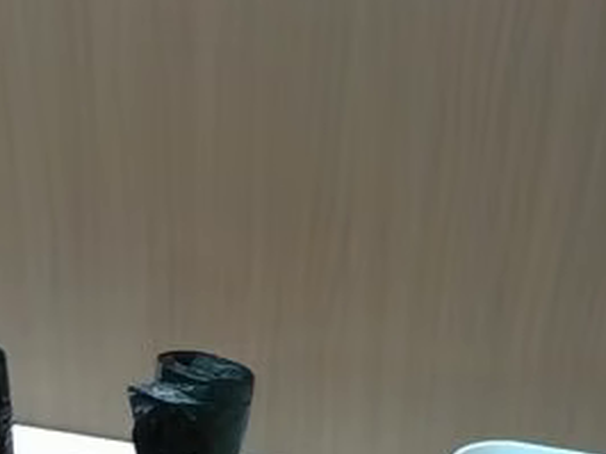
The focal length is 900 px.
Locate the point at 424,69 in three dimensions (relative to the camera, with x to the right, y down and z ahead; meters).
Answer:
(0.068, -0.091, 0.559)

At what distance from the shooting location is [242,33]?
0.569m

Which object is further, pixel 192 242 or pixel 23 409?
pixel 23 409

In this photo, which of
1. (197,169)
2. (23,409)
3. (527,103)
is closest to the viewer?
(527,103)

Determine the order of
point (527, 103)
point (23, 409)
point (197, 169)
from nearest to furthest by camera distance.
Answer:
point (527, 103), point (197, 169), point (23, 409)

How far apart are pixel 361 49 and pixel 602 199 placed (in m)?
0.166

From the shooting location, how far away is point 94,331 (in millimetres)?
638

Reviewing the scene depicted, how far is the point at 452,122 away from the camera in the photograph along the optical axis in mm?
565

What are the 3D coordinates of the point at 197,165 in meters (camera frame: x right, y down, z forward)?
(-0.070, -0.040, 0.595)

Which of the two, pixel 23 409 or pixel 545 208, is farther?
pixel 23 409

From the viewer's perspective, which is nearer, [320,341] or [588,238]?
[588,238]

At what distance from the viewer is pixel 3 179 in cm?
61.8

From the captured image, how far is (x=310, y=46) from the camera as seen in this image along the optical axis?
56.5 cm

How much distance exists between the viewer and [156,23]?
0.575 m

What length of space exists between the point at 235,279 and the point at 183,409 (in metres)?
0.227

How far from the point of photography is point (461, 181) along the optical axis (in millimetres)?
573

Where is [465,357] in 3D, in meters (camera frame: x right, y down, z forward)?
(0.103, 0.085, 0.602)

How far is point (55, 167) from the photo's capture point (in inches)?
24.01

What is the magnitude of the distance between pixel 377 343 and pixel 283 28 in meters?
0.211

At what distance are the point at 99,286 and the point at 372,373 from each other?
0.199 m

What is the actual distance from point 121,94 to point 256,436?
258 mm

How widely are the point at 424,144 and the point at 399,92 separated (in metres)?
0.035

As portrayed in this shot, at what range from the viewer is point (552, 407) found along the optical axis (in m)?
0.603
